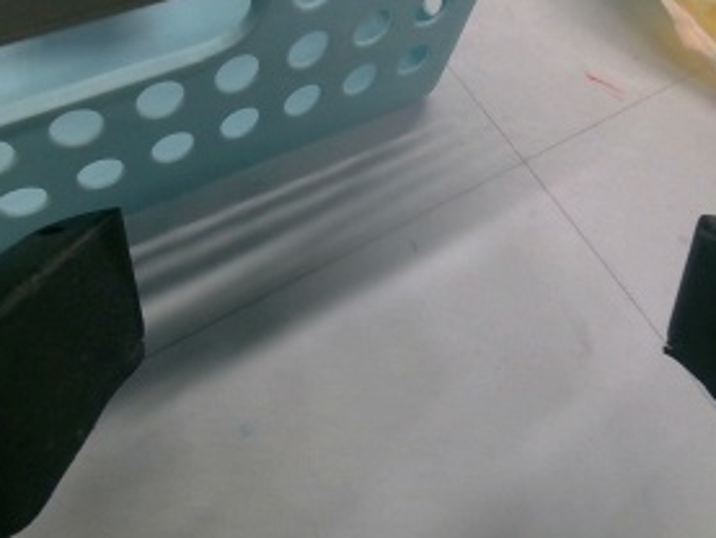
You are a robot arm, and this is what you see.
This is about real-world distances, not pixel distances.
est. distance the point at (73, 151) to the point at (376, 34) = 63 mm.
est. distance the point at (301, 89) to the point at (40, 45) = 76 mm.
est. distance the point at (479, 528) to the point at (427, 526) = 11 mm.
